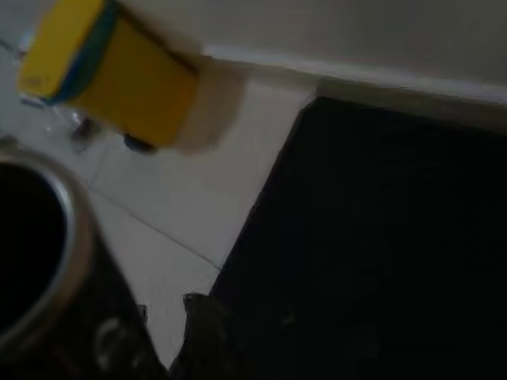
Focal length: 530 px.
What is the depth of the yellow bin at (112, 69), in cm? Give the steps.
Physical size: about 19.4 cm
Edge pixels: (92, 115), (133, 25)
Size in the image = sqrt((133 - 92)^2 + (115 - 25)^2) = 99 px
Depth = focal length * physical size / size in the image = 530 * 19.4 / 99 = 103.9 cm
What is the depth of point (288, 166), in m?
0.91
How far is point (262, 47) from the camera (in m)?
0.88
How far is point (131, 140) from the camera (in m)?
1.23
